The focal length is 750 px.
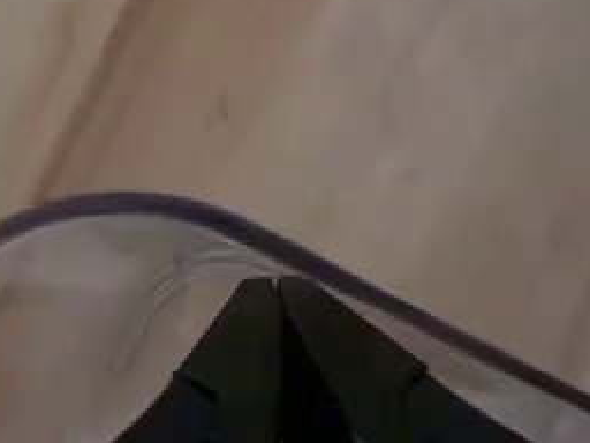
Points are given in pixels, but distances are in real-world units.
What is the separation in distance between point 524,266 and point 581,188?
0.076 feet

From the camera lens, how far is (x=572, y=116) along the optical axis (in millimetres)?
187

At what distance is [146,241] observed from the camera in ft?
0.613

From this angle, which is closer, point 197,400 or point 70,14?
point 197,400

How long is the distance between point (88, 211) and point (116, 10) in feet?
0.170

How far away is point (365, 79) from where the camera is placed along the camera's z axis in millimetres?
186

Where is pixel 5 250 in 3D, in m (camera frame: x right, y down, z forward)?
(-0.075, 0.008, 0.186)

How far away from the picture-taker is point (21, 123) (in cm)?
18.6

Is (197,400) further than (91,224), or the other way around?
(91,224)

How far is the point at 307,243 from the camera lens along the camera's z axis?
187 mm

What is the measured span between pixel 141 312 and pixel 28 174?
1.82 inches

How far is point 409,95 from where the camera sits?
18.7 centimetres

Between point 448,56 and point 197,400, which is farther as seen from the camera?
point 448,56

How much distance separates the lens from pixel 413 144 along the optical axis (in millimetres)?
187

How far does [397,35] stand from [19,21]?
0.096 m

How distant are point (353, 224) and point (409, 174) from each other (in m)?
0.018

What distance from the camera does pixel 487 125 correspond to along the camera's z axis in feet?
0.614

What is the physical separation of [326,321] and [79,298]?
11.4 cm

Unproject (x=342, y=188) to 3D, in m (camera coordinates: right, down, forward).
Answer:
(0.011, -0.008, 0.187)

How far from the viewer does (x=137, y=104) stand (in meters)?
0.186

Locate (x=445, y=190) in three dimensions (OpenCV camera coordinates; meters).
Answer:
(0.036, -0.008, 0.187)
